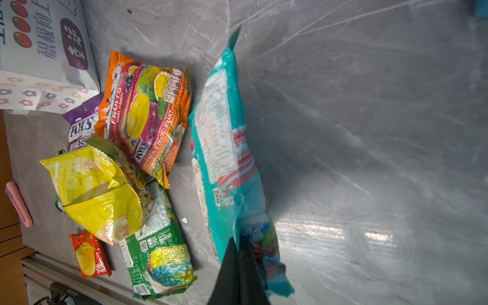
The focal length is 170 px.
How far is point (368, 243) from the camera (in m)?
0.147
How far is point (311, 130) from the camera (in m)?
0.158
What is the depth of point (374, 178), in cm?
14.1
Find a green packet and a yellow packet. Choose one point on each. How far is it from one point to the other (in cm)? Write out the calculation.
Green packet: pixel (155, 250), depth ~ 22.3 cm
Yellow packet: pixel (100, 200), depth ~ 18.5 cm
Difference in the image plane ~ 8.2 cm
Depth difference = 22.3 - 18.5 = 3.8 cm
Straight-line distance = sqrt(difference in the image plane**2 + depth difference**2) = sqrt(8.2**2 + 3.8**2) = 9.0 cm
